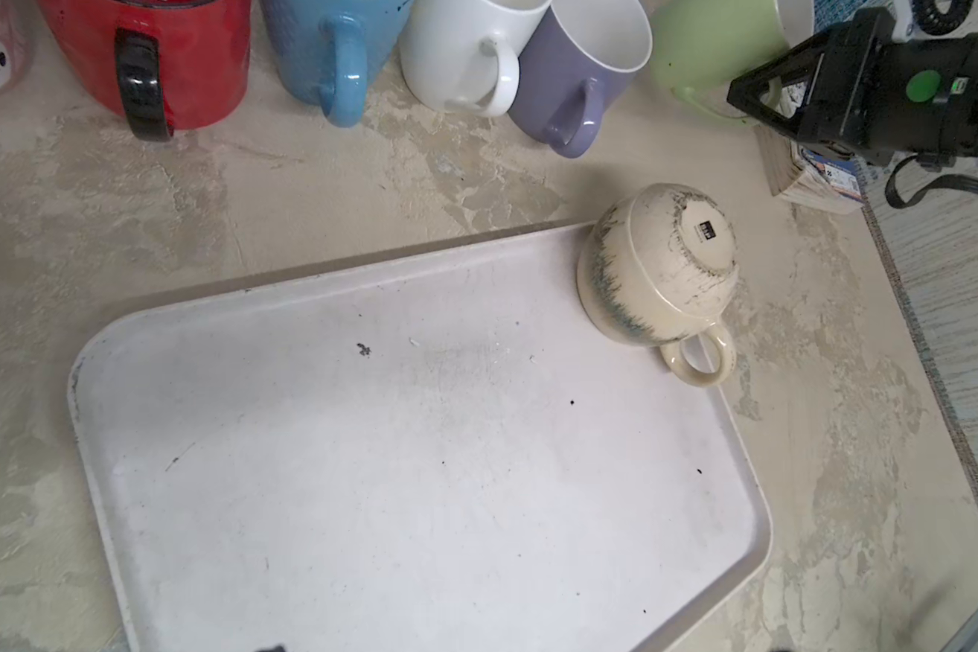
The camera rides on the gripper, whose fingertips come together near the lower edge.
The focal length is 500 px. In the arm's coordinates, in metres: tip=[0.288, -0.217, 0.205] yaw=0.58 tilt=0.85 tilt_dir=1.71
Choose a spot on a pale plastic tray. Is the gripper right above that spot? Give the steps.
Pale plastic tray: at (413, 484)
Going straight down, the gripper lands at: (358, 547)
Offset right in the picture ≈ 0.027 m
Offset up in the picture ≈ 0.030 m
Picture right, in the arm's axes = (cos(yaw), sin(yaw)) = (cos(0.58), sin(0.58)) = (0.836, 0.548)
Picture up, in the arm's axes = (-sin(yaw), cos(yaw)) = (-0.548, 0.836)
Move = offset right × picture right + offset up × picture up = 0.027 × (0.836, 0.548) + 0.030 × (-0.548, 0.836) = (0.006, 0.040) m
New position = tip + move = (0.288, -0.217) + (0.006, 0.040) = (0.294, -0.177) m
Length of the move = √(0.006² + 0.040²) = 0.040 m
Lined up (within 0.02 m)? 0.040 ≥ 0.02, so no
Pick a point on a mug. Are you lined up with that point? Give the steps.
Mug: at (601, 28)
Going straight down, the gripper lands at: (358, 547)
Offset right in the picture ≈ 0.142 m
Offset up in the picture ≈ 0.341 m
Picture right, in the arm's axes = (cos(yaw), sin(yaw)) = (cos(0.58), sin(0.58)) = (0.836, 0.548)
Picture up, in the arm's axes = (-sin(yaw), cos(yaw)) = (-0.548, 0.836)
Move = offset right × picture right + offset up × picture up = 0.142 × (0.836, 0.548) + 0.341 × (-0.548, 0.836) = (-0.068, 0.363) m
New position = tip + move = (0.288, -0.217) + (-0.068, 0.363) = (0.220, 0.146) m
Length of the move = √((-0.068)² + 0.363²) = 0.369 m
Lined up (within 0.02 m)? 0.369 ≥ 0.02, so no
